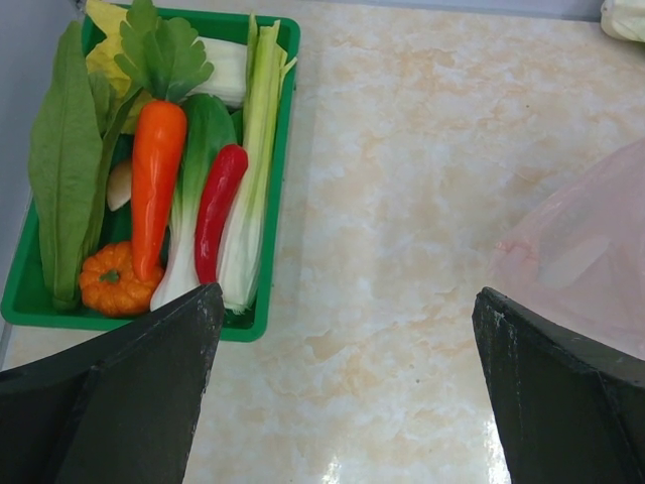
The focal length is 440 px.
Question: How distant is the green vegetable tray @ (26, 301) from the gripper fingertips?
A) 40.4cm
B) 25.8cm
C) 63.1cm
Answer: A)

